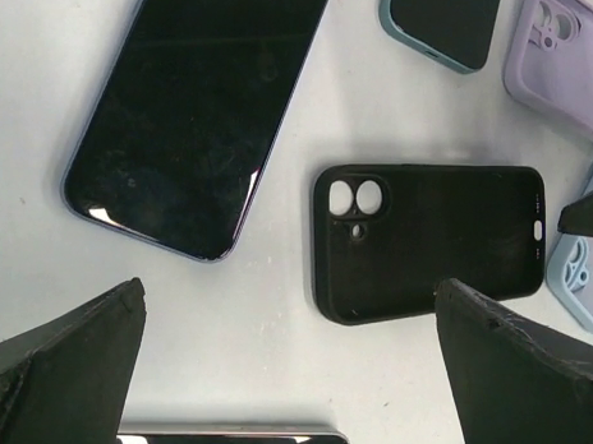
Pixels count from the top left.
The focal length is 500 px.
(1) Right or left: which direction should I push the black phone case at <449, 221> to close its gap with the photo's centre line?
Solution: Left.
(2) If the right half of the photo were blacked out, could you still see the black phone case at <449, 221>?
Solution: No.
